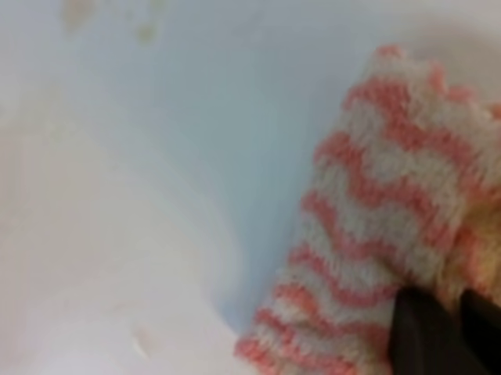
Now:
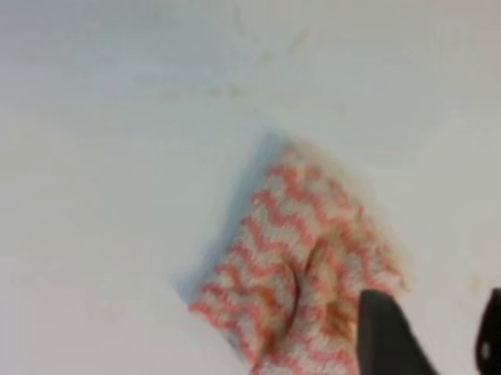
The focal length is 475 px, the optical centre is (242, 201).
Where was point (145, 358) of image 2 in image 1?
out of view
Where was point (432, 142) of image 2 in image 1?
out of view
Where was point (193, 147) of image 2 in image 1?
out of view
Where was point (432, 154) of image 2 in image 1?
out of view
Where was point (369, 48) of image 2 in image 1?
out of view
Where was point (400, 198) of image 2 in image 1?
out of view
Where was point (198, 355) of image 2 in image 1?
out of view
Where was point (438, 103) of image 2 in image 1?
out of view
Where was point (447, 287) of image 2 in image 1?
out of view
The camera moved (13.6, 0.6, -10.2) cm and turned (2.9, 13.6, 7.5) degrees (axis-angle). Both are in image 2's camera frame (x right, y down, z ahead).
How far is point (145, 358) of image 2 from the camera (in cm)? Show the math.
In image 1: out of view, so can't triangulate
Depth ≈ 29.1 cm
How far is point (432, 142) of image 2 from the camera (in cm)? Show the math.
In image 1: out of view, so can't triangulate
Depth ≈ 29.4 cm
